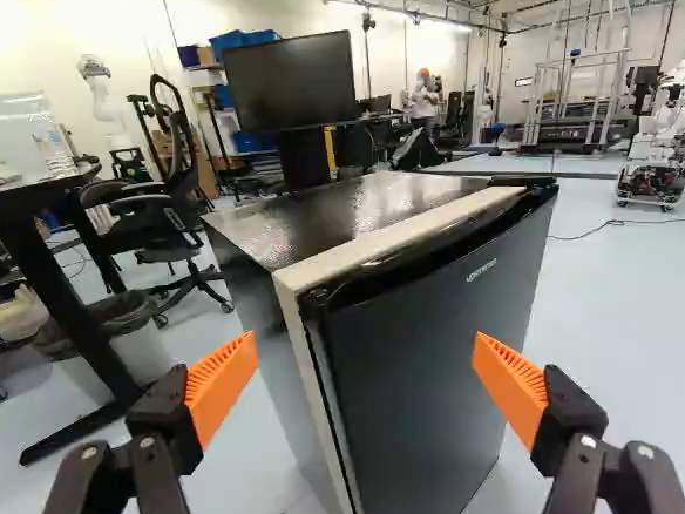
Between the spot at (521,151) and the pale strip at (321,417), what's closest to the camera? It's the pale strip at (321,417).
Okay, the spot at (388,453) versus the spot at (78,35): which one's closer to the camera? The spot at (388,453), it seems.
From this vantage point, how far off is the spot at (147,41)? Roughly 3.98 m from the viewpoint.
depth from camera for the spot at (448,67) I'd say 7.20 m.
